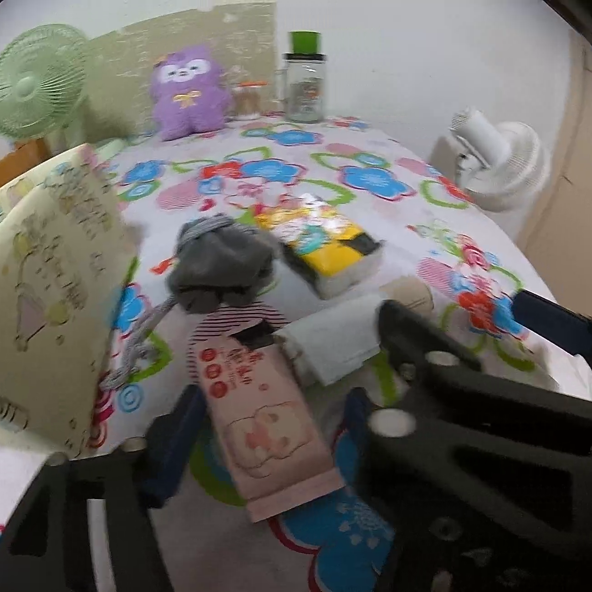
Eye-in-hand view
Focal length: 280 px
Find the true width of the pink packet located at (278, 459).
~3.7 centimetres
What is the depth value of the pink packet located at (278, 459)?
~9.4 centimetres
